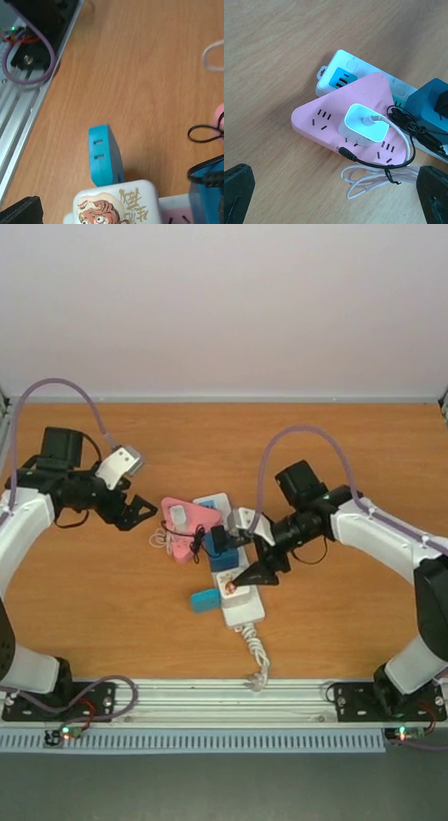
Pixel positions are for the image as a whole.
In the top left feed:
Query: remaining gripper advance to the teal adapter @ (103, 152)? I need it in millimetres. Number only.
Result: 69
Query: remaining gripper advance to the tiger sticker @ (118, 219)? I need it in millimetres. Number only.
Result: 25
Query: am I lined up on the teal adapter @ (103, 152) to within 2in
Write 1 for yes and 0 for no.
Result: 1
